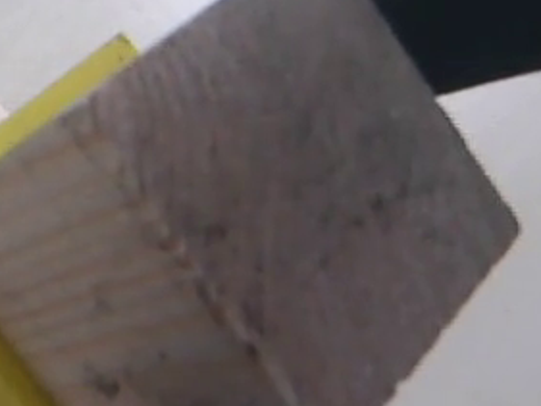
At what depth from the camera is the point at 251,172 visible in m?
0.109

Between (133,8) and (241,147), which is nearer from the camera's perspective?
(241,147)

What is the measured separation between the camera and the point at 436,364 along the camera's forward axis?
387 millimetres

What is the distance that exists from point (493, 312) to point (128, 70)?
336mm

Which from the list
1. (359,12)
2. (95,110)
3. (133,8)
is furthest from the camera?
(133,8)

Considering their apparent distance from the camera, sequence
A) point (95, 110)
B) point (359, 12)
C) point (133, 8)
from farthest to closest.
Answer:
point (133, 8)
point (359, 12)
point (95, 110)

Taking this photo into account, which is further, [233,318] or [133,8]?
[133,8]

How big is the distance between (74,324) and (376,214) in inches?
1.61

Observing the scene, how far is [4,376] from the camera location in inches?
5.34

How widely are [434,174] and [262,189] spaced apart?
0.090 ft

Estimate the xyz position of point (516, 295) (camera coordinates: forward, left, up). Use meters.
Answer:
(0.427, -0.104, -0.040)

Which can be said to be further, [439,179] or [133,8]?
[133,8]

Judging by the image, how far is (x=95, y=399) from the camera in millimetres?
129

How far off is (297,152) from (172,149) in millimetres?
17

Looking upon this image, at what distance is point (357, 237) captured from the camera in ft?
0.380

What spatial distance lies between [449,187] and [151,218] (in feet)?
0.147

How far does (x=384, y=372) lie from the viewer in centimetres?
11.3

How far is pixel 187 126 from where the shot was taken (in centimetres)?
10.5

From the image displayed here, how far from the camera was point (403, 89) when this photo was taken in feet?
0.415

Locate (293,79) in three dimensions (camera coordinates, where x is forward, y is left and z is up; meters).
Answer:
(0.116, -0.003, 0.015)

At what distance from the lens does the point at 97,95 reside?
0.100 meters

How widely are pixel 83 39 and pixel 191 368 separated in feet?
0.763

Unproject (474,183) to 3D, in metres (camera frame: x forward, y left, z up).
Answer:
(0.130, -0.026, 0.002)
